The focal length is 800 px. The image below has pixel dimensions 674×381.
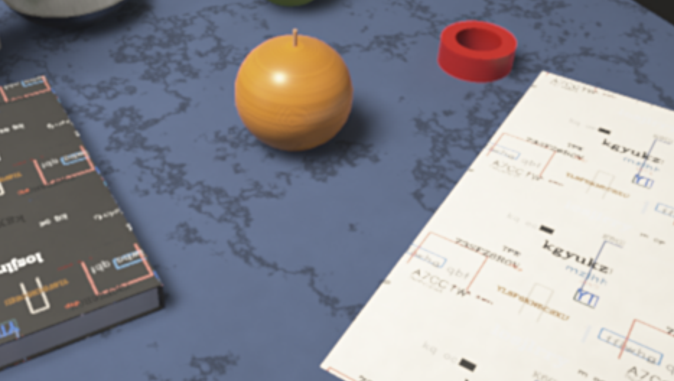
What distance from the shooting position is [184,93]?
20.75 inches

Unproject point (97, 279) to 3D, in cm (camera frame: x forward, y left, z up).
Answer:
(37.5, 11.5, -4.3)

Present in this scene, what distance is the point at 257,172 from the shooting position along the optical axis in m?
0.469

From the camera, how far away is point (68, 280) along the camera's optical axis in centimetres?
37.3

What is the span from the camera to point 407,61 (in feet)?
1.871

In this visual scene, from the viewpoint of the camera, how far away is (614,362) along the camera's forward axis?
383 millimetres

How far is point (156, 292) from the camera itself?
38.0 centimetres

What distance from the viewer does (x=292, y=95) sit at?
0.442 m

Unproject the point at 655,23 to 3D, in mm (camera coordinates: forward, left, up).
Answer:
(626, -238, 126)

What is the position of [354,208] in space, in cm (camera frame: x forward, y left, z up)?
(45.1, -0.9, -1.0)

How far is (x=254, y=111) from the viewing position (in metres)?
0.451

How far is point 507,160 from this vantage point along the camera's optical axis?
490 mm
